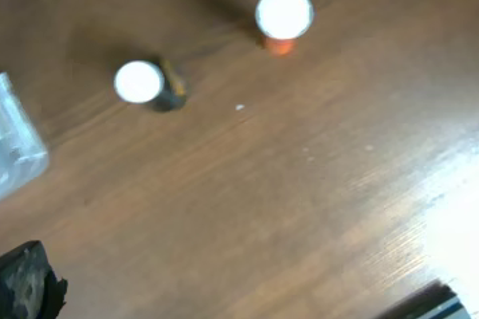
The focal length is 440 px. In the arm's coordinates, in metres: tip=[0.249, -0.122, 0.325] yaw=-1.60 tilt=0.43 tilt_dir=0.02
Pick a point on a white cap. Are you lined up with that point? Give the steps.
White cap: pixel (284, 8)
Where the gripper would land: (262, 142)
Gap right in the picture ≈ 0.016 m
Gap up in the picture ≈ 0.102 m
Picture right, in the arm's axes = (cos(yaw), sin(yaw)) = (cos(-1.60), sin(-1.60)) = (-0.029, -1.000)
Picture up, in the arm's axes = (-sin(yaw), cos(yaw)) = (1.000, -0.029)
Move = gap right × picture right + gap up × picture up = 0.016 × (-0.029, -1.000) + 0.102 × (1.000, -0.029) = (0.102, -0.019) m
Goal = tip + move = (0.249, -0.122) + (0.102, -0.019) = (0.351, -0.141) m
Length of the move = √(0.102² + (-0.019)²) = 0.104 m
Lined up (within 0.02 m)? 0.104 ≥ 0.02, so no
